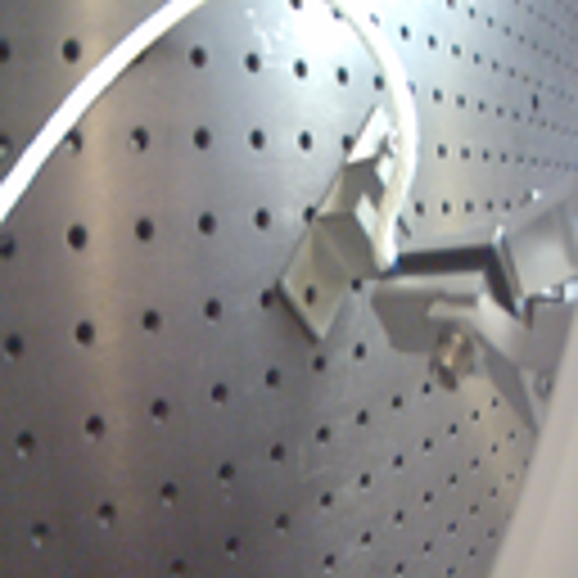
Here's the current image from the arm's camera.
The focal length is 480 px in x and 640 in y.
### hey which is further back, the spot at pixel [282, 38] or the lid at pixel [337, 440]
I can't find the lid in this picture.

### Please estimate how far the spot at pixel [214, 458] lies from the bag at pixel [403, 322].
I can't spot any bag.

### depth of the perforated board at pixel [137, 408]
15.8 cm

